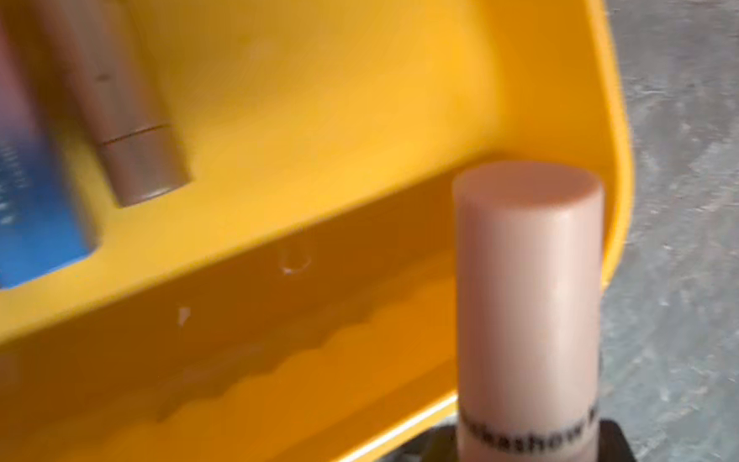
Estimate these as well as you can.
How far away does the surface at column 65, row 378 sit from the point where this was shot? Approx. 7.8 inches.
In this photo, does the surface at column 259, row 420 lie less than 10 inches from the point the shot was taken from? Yep.
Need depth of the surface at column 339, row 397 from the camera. Approx. 7.0 inches.
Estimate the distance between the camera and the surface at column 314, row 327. Approx. 8.2 inches.
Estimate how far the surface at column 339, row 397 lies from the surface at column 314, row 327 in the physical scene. Approx. 1.4 inches.
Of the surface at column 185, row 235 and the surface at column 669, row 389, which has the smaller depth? The surface at column 185, row 235.
